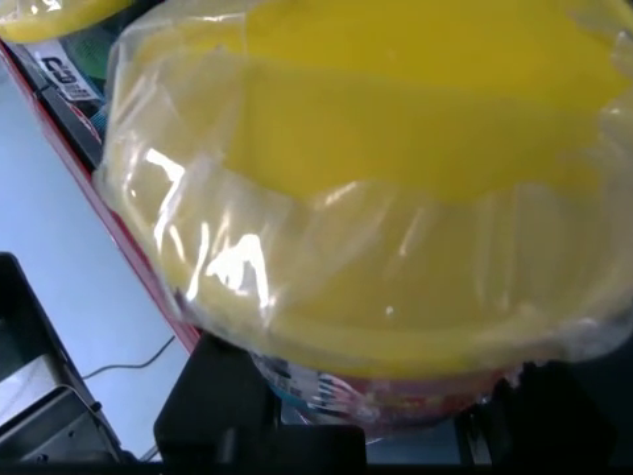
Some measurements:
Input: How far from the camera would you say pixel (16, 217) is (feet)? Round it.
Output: 6
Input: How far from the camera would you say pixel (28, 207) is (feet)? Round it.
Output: 6
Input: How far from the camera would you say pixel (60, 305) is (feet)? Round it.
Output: 5
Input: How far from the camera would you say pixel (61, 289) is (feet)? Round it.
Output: 5
